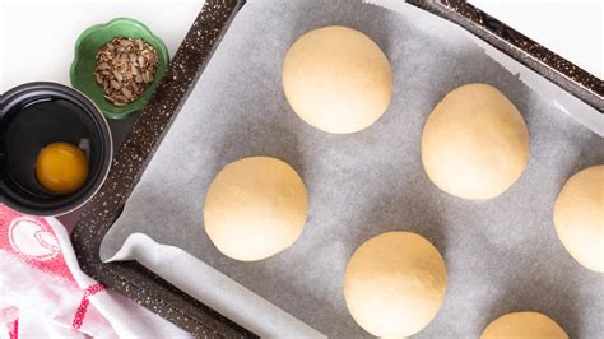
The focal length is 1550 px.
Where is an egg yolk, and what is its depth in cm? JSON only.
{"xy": [61, 167], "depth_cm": 116.0}
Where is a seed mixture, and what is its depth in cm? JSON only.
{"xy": [125, 69], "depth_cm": 118.9}
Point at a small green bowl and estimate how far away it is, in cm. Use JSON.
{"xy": [89, 63], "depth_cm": 120.4}
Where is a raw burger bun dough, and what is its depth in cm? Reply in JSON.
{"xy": [474, 143], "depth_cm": 113.6}
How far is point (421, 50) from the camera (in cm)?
117.3
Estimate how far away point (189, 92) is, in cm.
115.3
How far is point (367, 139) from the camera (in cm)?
117.9
